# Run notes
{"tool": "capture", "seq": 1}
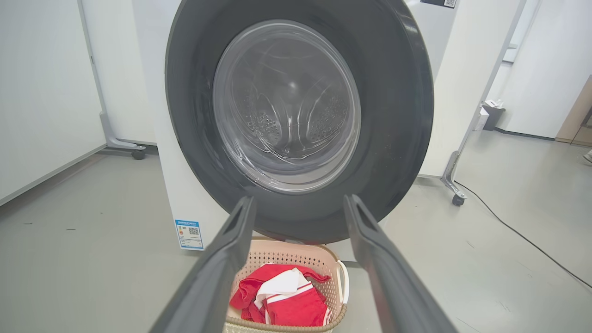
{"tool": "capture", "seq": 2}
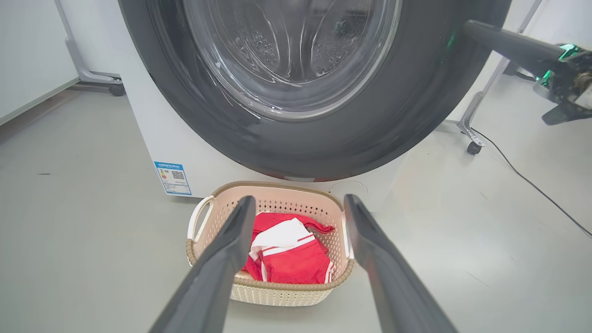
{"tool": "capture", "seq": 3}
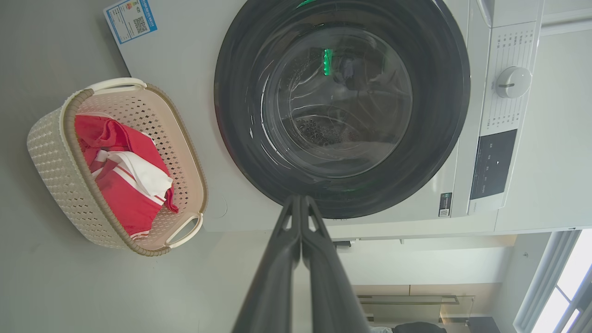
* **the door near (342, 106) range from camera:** 16.9 in
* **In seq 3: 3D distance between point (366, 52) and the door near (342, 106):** 3.8 in
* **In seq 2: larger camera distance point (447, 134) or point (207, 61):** point (447, 134)
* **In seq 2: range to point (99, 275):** 14.9 in
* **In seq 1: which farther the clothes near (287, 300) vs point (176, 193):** point (176, 193)
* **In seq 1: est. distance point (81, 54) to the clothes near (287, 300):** 46.9 in
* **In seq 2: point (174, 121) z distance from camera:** 15.8 in
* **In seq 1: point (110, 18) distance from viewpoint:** 32.3 in
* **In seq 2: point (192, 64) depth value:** 12.4 in
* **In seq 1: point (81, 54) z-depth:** 33.4 in
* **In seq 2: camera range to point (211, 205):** 16.5 in
